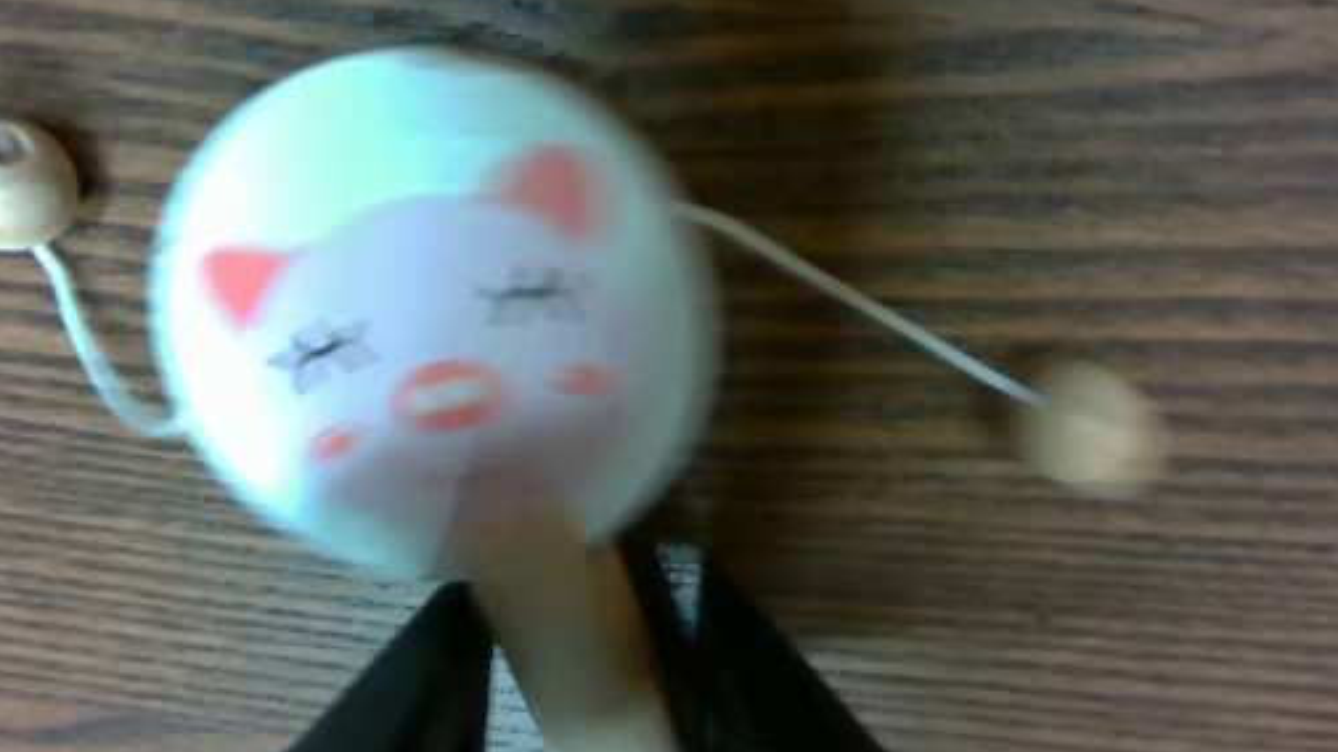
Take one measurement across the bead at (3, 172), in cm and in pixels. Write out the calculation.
True size ≈ 1.2 cm
Edge pixels: (3, 120), (3, 250)
Size in the image = 250 - 120 = 130 px
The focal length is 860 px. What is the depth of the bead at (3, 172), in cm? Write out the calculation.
Distance = focal length * true size / size in the image = 860 * 1.2 / 130 = 7.9 cm
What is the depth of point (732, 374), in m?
0.085
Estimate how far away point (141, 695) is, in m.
0.109
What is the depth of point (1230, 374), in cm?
8.0
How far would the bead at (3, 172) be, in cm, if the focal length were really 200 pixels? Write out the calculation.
Distance = focal length * true size / size in the image = 200 * 1.2 / 130 = 1.8 cm
